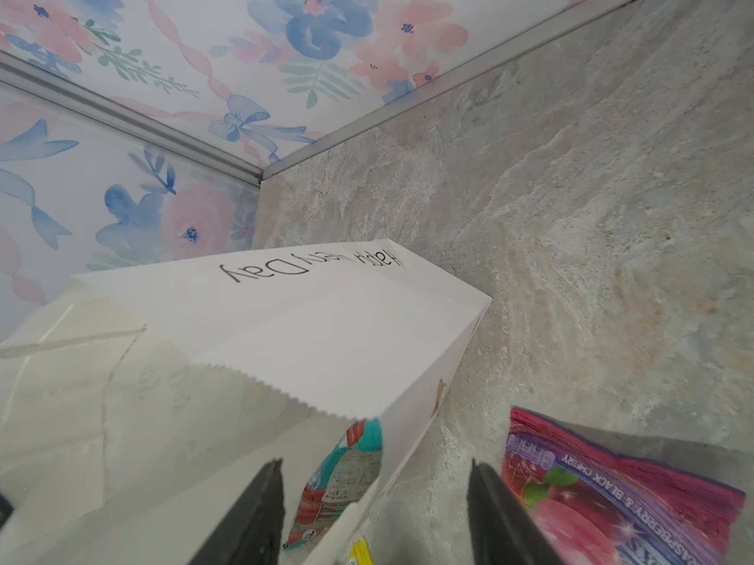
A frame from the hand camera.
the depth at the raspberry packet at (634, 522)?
roughly 20.8 centimetres
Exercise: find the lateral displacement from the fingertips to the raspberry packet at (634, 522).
right: 14.1 centimetres
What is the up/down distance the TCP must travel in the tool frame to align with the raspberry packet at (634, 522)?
down: 12.2 centimetres
